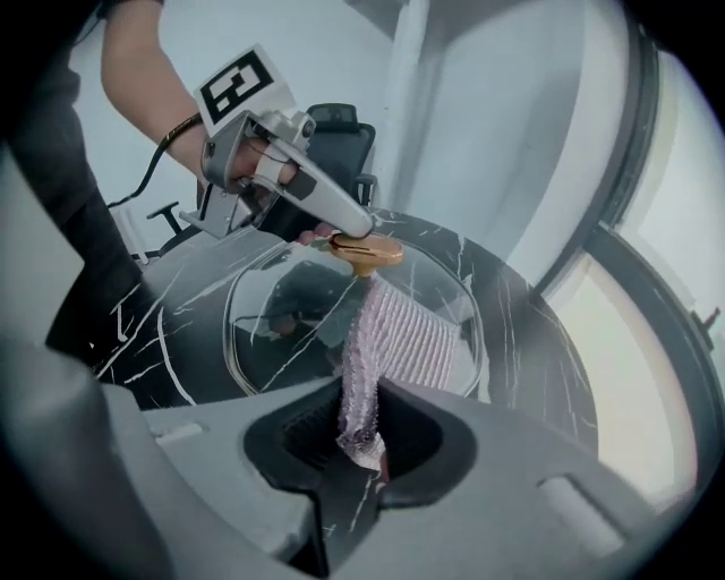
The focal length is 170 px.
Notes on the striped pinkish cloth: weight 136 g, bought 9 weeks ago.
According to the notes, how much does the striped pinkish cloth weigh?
136 g
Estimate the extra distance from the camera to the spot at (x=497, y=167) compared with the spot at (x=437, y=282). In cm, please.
8.5cm
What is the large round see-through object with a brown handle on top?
A glass lid
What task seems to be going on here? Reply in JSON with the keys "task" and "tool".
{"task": "wiping or scrubbing a glass lid with a cloth while holding the lid by its knob", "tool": "hand-held grippers"}
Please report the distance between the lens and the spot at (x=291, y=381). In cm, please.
12.5cm
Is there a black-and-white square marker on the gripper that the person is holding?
Yes, there is.
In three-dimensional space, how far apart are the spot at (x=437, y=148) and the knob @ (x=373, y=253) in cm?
81.0cm
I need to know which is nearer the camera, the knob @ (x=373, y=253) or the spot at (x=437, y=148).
the knob @ (x=373, y=253)
